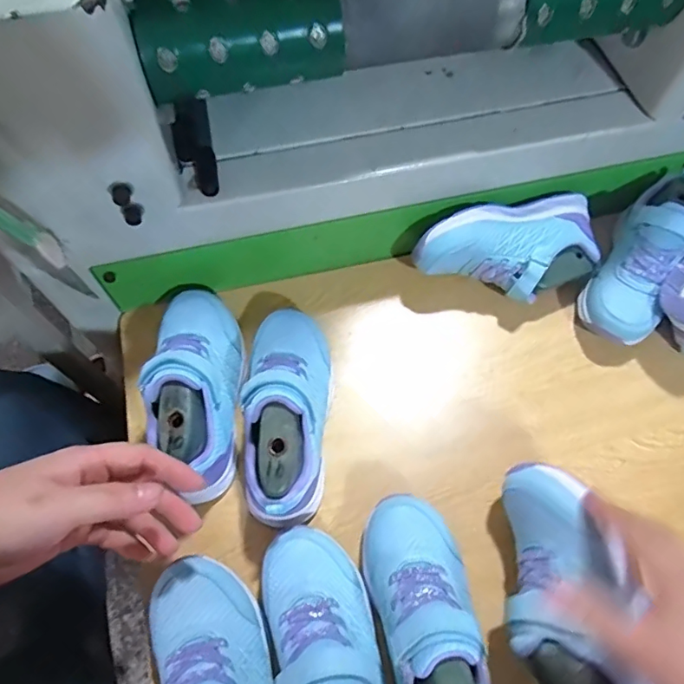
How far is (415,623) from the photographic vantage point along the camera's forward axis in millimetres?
345

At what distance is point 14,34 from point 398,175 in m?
0.288

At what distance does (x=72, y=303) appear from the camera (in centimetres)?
48.7

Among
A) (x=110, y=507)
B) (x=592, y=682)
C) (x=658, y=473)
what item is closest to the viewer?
(x=110, y=507)

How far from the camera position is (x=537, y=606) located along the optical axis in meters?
0.368

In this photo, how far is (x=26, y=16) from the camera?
0.269 meters

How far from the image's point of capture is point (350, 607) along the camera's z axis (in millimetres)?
380

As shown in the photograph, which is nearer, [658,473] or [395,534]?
[395,534]

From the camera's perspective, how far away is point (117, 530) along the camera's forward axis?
1.174ft

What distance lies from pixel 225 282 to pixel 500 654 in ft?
1.335

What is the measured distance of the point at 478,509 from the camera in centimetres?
45.3

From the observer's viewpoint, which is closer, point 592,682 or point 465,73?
point 592,682

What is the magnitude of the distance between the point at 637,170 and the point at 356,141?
30.0cm

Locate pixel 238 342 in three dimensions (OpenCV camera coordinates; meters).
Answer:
(-0.096, 0.000, 0.482)

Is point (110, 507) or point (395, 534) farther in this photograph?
point (395, 534)

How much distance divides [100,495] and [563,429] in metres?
0.391

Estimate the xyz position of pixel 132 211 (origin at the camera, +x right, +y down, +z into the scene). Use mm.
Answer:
(-160, -99, 395)

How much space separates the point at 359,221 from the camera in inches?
19.64

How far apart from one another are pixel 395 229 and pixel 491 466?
245 mm

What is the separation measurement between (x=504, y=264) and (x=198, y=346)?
29.6cm

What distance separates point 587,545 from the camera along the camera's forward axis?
0.371m

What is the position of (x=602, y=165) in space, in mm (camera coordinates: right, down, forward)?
(253, -172, 508)

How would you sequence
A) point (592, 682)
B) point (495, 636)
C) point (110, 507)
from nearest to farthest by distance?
point (110, 507) < point (592, 682) < point (495, 636)
